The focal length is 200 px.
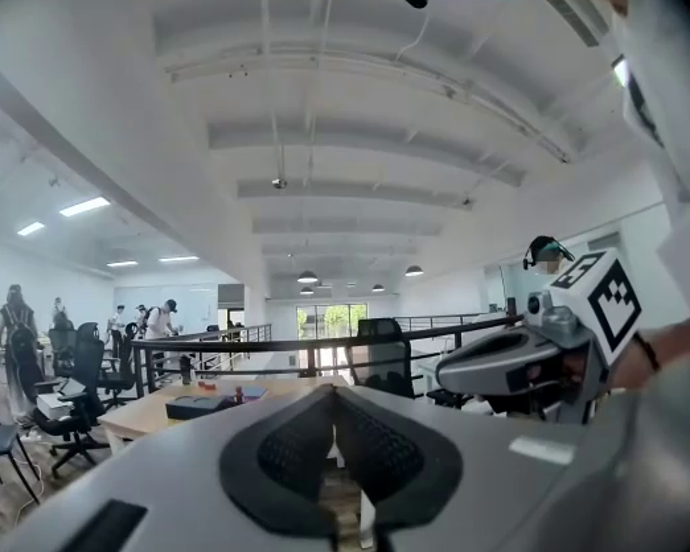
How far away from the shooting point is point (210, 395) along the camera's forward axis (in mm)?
871

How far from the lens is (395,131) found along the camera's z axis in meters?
2.579

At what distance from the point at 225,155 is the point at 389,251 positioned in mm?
5004

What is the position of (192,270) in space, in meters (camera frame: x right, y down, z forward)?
(-4.246, -0.213, 4.659)

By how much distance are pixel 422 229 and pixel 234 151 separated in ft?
16.279

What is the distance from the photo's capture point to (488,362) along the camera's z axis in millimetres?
136

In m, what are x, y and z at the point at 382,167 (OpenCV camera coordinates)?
(0.715, -2.006, 3.441)

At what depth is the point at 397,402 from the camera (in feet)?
0.266

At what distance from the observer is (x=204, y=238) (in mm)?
2372

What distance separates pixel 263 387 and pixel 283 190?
3691 mm

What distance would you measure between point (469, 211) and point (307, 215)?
167.75 inches

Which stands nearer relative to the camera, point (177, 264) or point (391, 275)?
point (177, 264)

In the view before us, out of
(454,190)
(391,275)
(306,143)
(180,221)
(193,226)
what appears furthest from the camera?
(391,275)

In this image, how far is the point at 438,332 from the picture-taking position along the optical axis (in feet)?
5.479

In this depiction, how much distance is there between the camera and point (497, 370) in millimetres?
128

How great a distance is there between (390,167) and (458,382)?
398.3 centimetres

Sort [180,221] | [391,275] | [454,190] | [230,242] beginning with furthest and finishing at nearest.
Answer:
[391,275] → [454,190] → [230,242] → [180,221]

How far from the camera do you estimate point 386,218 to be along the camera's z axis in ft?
16.640

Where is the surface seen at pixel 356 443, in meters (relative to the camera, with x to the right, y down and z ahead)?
(0.007, 0.080, 0.078)

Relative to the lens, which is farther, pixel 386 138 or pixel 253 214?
pixel 253 214

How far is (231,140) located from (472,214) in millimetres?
5537

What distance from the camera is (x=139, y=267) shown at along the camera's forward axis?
4132 mm

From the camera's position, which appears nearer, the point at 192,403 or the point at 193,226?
the point at 192,403
